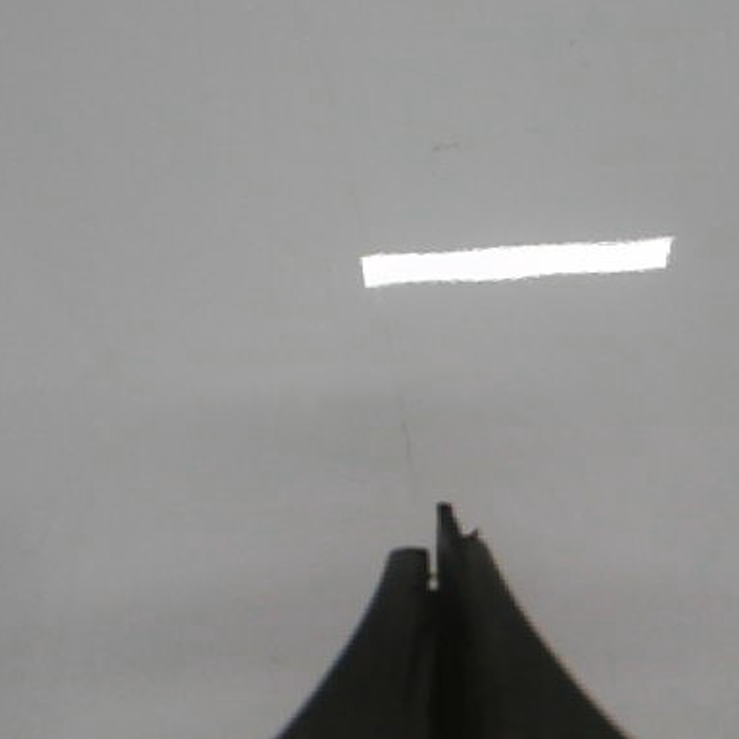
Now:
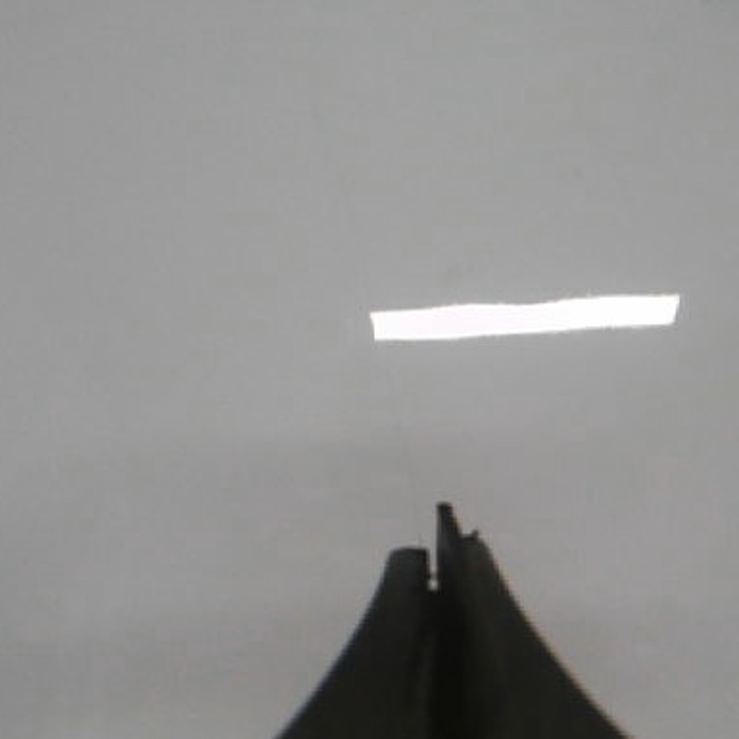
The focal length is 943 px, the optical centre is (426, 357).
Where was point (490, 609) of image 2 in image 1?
on the gripper
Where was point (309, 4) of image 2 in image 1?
out of view
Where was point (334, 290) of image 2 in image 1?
[318, 229]
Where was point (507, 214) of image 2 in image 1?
[497, 131]
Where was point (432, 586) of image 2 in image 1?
on the gripper
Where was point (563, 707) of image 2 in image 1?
on the gripper
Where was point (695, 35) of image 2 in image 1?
out of view
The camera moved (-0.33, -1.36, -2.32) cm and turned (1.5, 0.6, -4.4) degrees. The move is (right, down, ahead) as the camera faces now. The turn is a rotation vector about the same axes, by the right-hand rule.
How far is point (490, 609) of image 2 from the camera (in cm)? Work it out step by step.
Same point in image 1: it moves with the camera, so can't triangulate
Depth ≈ 9.5 cm
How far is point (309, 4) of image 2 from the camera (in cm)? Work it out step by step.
Same point in image 1: out of view, so can't triangulate
Depth ≈ 34.3 cm
